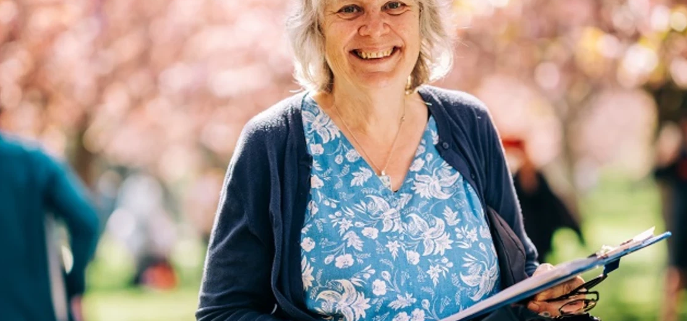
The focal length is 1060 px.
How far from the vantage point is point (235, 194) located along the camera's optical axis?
8.11 ft

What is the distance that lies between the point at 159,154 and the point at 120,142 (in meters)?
3.75

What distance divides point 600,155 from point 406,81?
51.8 m

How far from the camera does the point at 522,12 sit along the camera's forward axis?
33.8 feet

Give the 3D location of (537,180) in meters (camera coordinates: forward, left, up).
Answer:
(8.73, -1.60, -0.16)

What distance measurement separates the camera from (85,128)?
14935 mm

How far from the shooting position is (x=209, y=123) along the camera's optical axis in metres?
17.8

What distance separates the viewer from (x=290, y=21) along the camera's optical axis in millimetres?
2721

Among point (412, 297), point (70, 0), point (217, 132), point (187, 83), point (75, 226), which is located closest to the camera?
point (412, 297)

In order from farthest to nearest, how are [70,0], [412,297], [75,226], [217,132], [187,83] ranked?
[217,132], [187,83], [70,0], [75,226], [412,297]

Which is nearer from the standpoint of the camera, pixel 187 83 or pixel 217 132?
pixel 187 83

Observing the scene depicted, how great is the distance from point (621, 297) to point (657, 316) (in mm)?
1954

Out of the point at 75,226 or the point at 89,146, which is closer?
the point at 75,226

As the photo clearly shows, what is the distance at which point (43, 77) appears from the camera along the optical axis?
1286cm

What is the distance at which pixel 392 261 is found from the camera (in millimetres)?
2444

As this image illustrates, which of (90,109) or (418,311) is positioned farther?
(90,109)

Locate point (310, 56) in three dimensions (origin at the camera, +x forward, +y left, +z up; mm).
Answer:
(2689, 85, 263)

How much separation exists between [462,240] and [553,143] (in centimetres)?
3881

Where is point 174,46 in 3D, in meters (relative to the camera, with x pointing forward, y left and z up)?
(14.69, 2.34, 1.58)

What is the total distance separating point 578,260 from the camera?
205cm

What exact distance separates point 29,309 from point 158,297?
12.4m

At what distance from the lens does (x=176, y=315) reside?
569 inches

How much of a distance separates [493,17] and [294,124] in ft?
22.6
